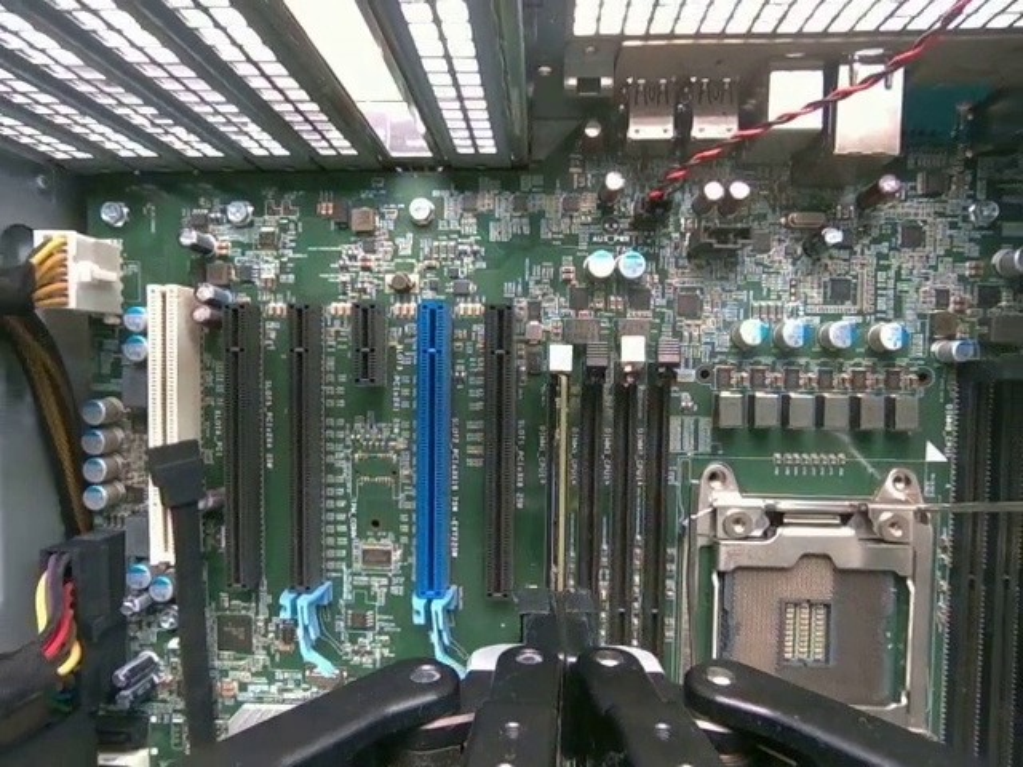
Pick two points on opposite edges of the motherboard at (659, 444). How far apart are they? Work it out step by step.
Real size: about 26.5 cm
Endpoints: (125, 466), (957, 433)
Size in the image = sqrt((957 - 125)^2 + (466 - 433)^2) = 833 px
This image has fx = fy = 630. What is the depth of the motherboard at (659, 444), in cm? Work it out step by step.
Distance from the camera = focal length * real size / size in the image = 630 * 26.5 / 833 = 20.0 cm
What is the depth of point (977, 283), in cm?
19.0
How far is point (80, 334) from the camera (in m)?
0.201
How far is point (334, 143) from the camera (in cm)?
17.6
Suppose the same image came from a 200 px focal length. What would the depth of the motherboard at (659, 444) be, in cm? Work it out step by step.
Distance from the camera = focal length * real size / size in the image = 200 * 26.5 / 833 = 6.4 cm
